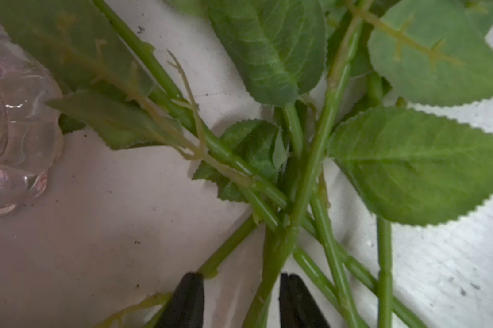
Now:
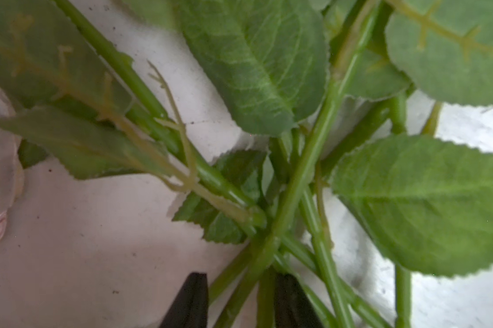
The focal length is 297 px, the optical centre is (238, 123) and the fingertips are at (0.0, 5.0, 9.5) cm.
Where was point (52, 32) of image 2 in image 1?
[91, 28]
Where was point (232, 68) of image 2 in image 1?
[247, 46]
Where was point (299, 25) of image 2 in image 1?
[303, 11]
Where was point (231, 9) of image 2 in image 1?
out of view
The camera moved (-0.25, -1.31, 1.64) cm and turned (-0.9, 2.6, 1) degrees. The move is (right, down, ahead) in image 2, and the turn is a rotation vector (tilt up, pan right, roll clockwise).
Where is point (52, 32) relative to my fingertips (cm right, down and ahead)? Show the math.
Match in image 1: (91, 28)
Lens distortion: small, but non-square pixels can throw off triangulation
Depth by eye ≈ 7.9 cm
Right of the camera = (x - centre x) · depth / focal length = (52 - 238) · 7.9 / 297 = -4.9 cm
Down from the camera = (y - centre y) · depth / focal length = (32 - 123) · 7.9 / 297 = -2.4 cm
From the fingertips = (right, down, depth) - fingertips = (-4.9, -2.4, 7.9) - (0.0, 5.0, 9.5) = (-4.9, -7.4, -1.6) cm
Between the fingers? no
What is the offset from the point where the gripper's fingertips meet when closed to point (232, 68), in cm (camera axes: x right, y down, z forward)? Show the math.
Match in image 1: (247, 46)
Lens distortion: small, but non-square pixels can throw off triangulation
Depth by eye ≈ 8.3 cm
Right of the camera = (x - centre x) · depth / focal length = (232 - 238) · 8.3 / 297 = -0.2 cm
Down from the camera = (y - centre y) · depth / focal length = (68 - 123) · 8.3 / 297 = -1.5 cm
From the fingertips = (right, down, depth) - fingertips = (-0.2, -1.5, 8.3) - (0.0, 5.0, 9.5) = (-0.2, -6.5, -1.2) cm
Between the fingers? no
